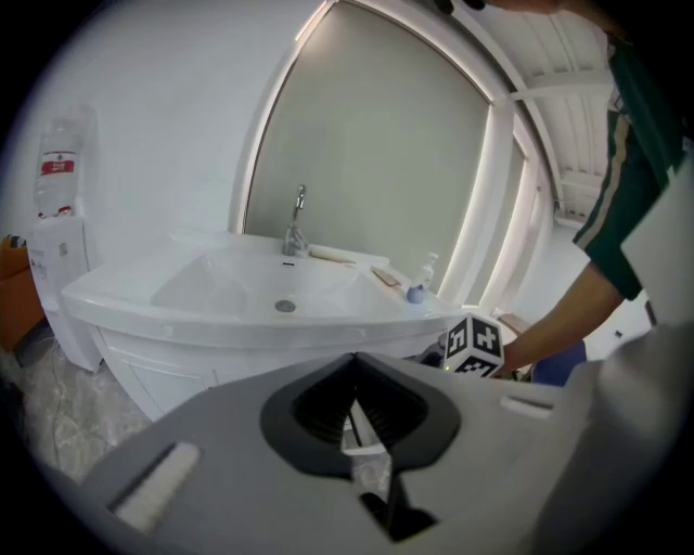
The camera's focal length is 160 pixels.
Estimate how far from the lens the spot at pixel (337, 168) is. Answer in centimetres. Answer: 74
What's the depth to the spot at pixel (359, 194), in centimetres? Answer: 83
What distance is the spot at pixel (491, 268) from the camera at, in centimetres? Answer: 167
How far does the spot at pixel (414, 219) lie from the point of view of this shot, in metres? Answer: 1.01
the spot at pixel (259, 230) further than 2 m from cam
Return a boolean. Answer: false
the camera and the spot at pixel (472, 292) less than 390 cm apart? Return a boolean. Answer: true
